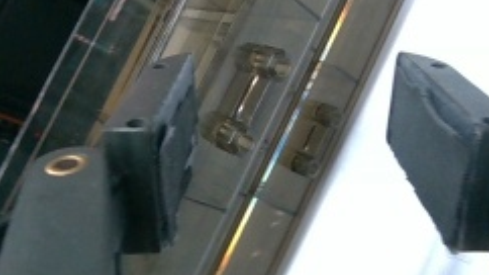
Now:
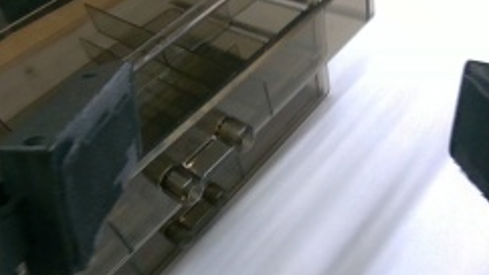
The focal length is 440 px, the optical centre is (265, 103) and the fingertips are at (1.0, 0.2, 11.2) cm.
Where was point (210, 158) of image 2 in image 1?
[255, 98]
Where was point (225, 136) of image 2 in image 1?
[261, 70]
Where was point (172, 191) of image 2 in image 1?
[223, 147]
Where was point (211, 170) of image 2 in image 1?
[255, 113]
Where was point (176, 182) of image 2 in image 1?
[224, 139]
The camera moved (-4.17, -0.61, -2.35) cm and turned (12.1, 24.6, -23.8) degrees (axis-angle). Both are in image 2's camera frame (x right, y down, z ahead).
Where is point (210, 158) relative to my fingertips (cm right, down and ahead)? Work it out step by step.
Same point in image 1: (255, 98)
Lens distortion: small
Without the rotation = (255, 98) rotated by (-12.1, -24.6, 23.8) degrees = (37, 148)
Shift in x = 37 - 210 = -173 px
Pixels from centre = 37 - 265 = -228 px
Depth = (focal length * move right - pixels from centre * move ahead) / shift = (440 * (-4.17) - (-228) * (-2.35)) / (-173) = (-1834.8 - 535.8) / (-173) = -2370.6 / (-173) = 13.7 cm
Right of the camera = (x - centre x) * depth / focal length = (210 - 265) * 13.7 / 440 = -1.7 cm
Down from the camera = (y - centre y) * depth / focal length = (158 - 103) * 13.7 / 440 = 1.7 cm
From the fingertips = (right, down, depth) - fingertips = (-1.7, 1.7, 13.7) - (1.0, 0.2, 11.2) = (-2.7, 1.5, 2.5) cm
Between the fingers? no
